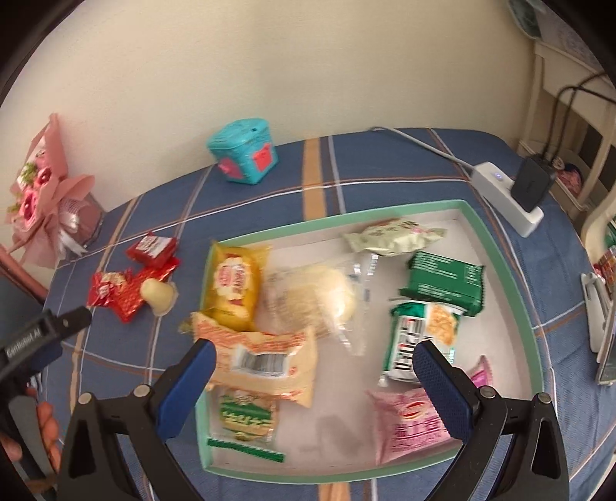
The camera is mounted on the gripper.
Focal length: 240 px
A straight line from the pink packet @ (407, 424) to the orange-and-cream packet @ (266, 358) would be 0.107 m long.
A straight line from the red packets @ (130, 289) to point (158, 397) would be 0.284 m long.
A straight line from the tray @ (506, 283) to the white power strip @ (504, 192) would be 0.137 m long.
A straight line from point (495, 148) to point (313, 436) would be 0.538 m long.
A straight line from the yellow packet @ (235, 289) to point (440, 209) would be 0.227 m long.
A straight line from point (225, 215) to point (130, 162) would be 0.330 m long.
